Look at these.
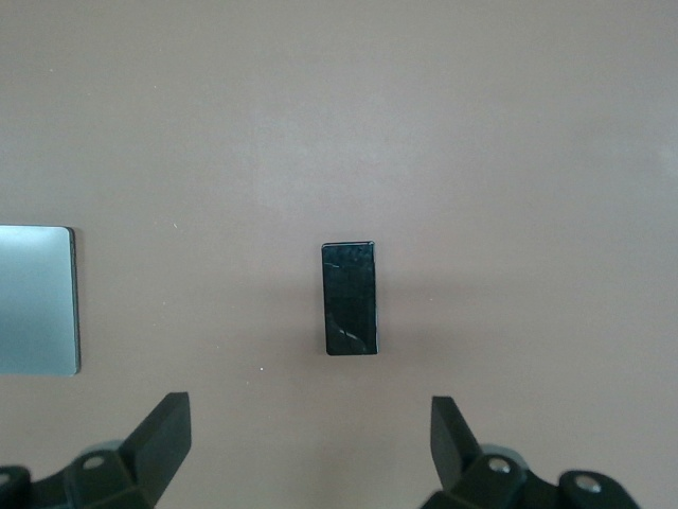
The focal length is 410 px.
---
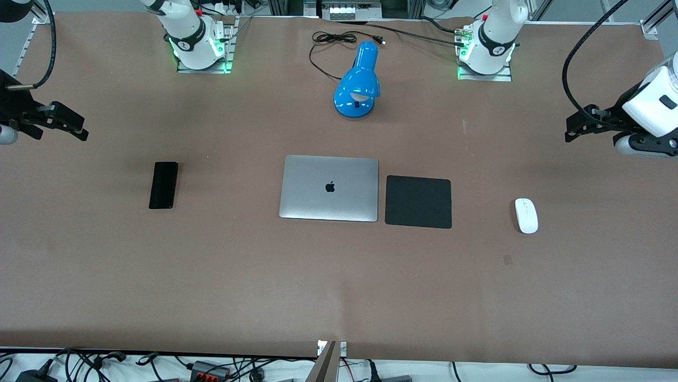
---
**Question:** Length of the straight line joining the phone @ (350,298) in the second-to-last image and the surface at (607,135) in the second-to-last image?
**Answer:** 0.409 m

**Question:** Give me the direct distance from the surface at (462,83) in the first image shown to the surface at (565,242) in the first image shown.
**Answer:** 0.258 m

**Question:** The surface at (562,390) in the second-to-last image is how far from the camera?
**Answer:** 0.584 m

